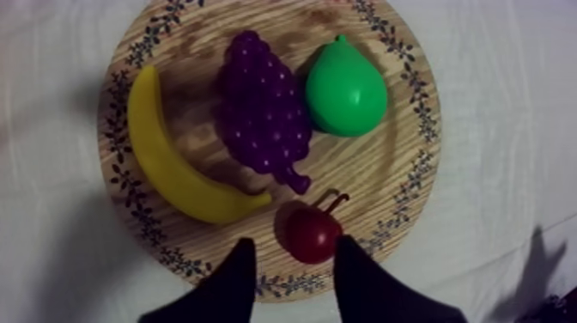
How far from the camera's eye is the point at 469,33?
0.32m

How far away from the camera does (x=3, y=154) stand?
0.26 m

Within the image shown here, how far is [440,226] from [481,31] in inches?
9.20

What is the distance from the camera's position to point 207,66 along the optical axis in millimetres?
283

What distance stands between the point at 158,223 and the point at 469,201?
1.075 ft

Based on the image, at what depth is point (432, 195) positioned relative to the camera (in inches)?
12.88

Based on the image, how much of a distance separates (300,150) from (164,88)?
0.14 m

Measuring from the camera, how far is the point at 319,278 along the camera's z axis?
31.0cm

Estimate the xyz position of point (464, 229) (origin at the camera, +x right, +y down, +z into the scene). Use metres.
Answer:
(0.202, 0.075, 0.337)

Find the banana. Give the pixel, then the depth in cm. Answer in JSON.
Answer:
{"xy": [172, 163], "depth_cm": 25.1}

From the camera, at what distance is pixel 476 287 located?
1.141 ft

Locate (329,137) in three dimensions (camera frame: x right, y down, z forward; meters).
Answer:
(0.038, -0.025, 0.304)

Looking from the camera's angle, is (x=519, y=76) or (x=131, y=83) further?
(x=519, y=76)

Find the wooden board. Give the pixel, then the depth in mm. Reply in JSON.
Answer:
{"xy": [391, 185], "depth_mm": 311}

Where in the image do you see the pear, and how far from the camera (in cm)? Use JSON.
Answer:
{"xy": [345, 89], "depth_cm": 24.5}

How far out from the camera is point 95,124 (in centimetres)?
27.4

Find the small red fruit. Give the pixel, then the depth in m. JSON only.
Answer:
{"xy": [311, 234], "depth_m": 0.271}

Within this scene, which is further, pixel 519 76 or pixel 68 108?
pixel 519 76

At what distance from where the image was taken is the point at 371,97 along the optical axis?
0.25 metres

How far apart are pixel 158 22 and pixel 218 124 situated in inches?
4.35

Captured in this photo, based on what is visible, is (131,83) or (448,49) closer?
(131,83)
